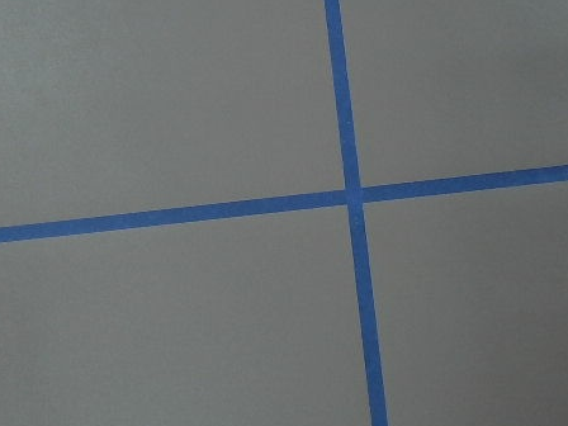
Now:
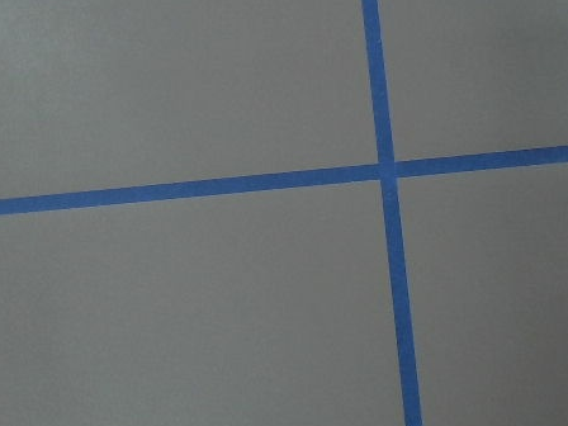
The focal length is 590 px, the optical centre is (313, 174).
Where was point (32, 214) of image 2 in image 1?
[17, 243]
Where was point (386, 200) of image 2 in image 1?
[353, 225]
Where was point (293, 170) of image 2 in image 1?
[265, 197]
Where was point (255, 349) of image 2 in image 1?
[230, 368]
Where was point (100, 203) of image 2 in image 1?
[82, 231]
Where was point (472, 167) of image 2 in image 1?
[434, 192]
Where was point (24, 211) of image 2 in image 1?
[9, 239]
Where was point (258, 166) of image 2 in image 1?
[231, 194]
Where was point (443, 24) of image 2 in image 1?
[404, 57]
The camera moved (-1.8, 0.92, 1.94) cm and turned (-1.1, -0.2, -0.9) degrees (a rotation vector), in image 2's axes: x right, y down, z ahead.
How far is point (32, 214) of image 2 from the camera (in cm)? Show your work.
In image 1: (17, 243)
Lens distortion: small
Without the rotation = (17, 243) rotated by (1.1, 0.2, 0.9) degrees = (19, 227)
Shift in x = 19 − 32 = -13 px
Pixels from centre = 19 − 313 = -294 px
Depth = (focal length × move right − pixels from centre × move ahead) / shift = (590 × (-1.8) − (-294) × 1.94) / (-13) = (-1062 − (-570.36)) / (-13) = -491.64 / (-13) = 37.8 cm
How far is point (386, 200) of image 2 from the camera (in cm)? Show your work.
In image 1: (353, 225)
Lens distortion: small
Without the rotation = (353, 225) rotated by (1.1, 0.2, 0.9) degrees = (354, 214)
Shift in x = 354 − 386 = -32 px
Pixels from centre = 354 − 313 = 41 px
Depth = (focal length × move right − pixels from centre × move ahead) / shift = (590 × (-1.8) − 41 × 1.94) / (-32) = (-1062 − 79.54) / (-32) = -1141.54 / (-32) = 35.7 cm
